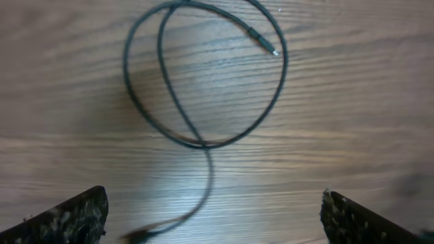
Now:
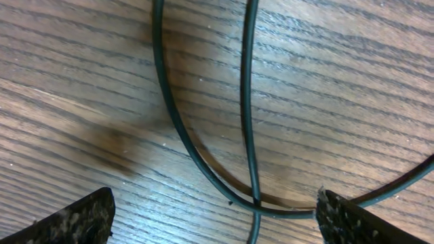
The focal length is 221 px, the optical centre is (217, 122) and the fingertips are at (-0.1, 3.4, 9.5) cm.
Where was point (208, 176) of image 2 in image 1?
[177, 143]
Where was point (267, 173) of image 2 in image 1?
[203, 131]
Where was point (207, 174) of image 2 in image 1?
[175, 141]
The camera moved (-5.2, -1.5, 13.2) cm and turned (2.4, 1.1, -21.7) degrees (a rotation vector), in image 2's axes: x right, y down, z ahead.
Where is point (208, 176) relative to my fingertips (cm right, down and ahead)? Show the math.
Match in image 1: (177, 143)
Lens distortion: small
Corrected for the turn = (177, 143) rotated by (-2.4, -1.1, 21.7) degrees = (166, 135)
Parallax in x = 166 - 208 = -42 px
Pixels from centre = 166 - 217 = -51 px
Depth = (focal length * move right - pixels from centre * move ahead) / parallax = (221 * (-5.2) - (-51) * 13.2) / (-42) = (-1149.2 - (-673.2)) / (-42) = -476 / (-42) = 11.3 cm
Right of the camera = (x - centre x) * depth / focal length = (208 - 217) * 11.3 / 221 = -0.5 cm
Down from the camera = (y - centre y) * depth / focal length = (176 - 122) * 11.3 / 221 = 2.8 cm
Offset = (right, down, depth) - fingertips = (-0.5, 2.8, 11.3) - (-0.1, 3.4, 9.5) = (-0.4, -0.6, 1.8) cm
Would the fingertips close on that exact spot? no
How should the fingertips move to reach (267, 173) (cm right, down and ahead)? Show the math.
Match in image 1: (203, 131)
Lens distortion: small
Corrected for the turn = (203, 131) rotated by (-2.4, -1.1, 21.7) degrees = (195, 133)
Parallax in x = 195 - 267 = -72 px
Pixels from centre = 195 - 217 = -22 px
Depth = (focal length * move right - pixels from centre * move ahead) / parallax = (221 * (-5.2) - (-22) * 13.2) / (-72) = (-1149.2 - (-290.4)) / (-72) = -858.8 / (-72) = 11.9 cm
Right of the camera = (x - centre x) * depth / focal length = (267 - 217) * 11.9 / 221 = 2.7 cm
Down from the camera = (y - centre y) * depth / focal length = (173 - 122) * 11.9 / 221 = 2.7 cm
Offset = (right, down, depth) - fingertips = (2.7, 2.7, 11.9) - (-0.1, 3.4, 9.5) = (2.8, -0.7, 2.4) cm
Would the fingertips close on that exact spot? no
